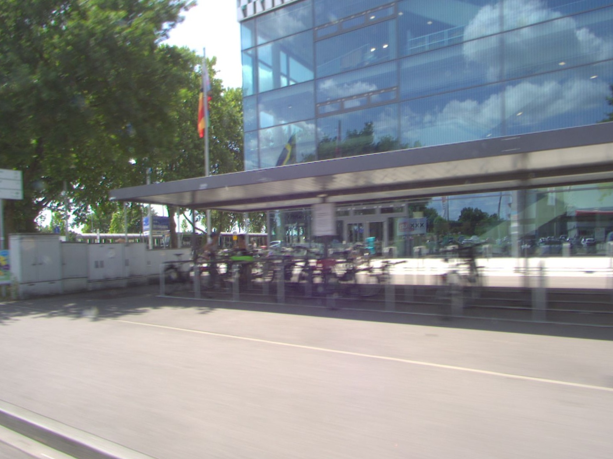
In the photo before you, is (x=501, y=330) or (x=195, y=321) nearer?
(x=501, y=330)

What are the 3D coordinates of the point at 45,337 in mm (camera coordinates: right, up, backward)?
(-3949, -1580, -6439)

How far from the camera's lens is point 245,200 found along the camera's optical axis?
11334mm

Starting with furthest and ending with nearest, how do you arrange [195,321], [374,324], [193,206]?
[193,206] → [195,321] → [374,324]

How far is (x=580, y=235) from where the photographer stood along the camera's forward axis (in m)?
19.9

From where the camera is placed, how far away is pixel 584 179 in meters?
9.35

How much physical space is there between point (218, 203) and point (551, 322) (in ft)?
27.1

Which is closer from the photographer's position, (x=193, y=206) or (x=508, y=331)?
(x=508, y=331)

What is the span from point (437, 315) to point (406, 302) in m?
1.70

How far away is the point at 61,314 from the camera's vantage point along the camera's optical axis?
331 inches

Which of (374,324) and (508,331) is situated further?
(374,324)

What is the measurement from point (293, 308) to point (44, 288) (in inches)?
273

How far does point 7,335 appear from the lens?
6.65 metres

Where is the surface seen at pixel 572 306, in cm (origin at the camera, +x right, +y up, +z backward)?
(488, -136, -782)

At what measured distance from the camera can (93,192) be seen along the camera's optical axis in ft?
114

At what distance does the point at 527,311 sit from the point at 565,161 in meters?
2.54

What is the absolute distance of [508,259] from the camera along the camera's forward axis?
20082mm

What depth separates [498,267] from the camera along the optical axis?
16.3 m

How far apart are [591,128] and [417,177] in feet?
10.2

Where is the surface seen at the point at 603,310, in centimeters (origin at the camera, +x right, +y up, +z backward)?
(518, -136, -746)

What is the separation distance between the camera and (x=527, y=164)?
7667mm

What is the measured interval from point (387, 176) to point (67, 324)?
6.20 metres

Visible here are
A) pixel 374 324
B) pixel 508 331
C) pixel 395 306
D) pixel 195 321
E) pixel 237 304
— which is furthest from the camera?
pixel 237 304
